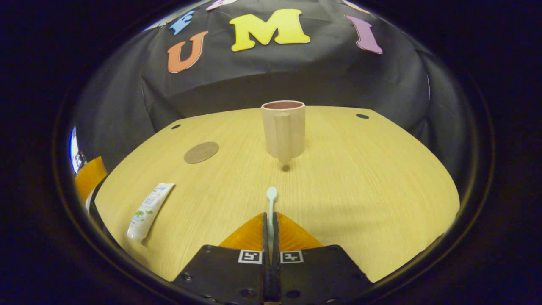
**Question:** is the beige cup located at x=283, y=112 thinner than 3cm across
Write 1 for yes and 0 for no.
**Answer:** 0

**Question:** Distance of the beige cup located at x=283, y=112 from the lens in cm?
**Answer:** Approx. 18.8cm

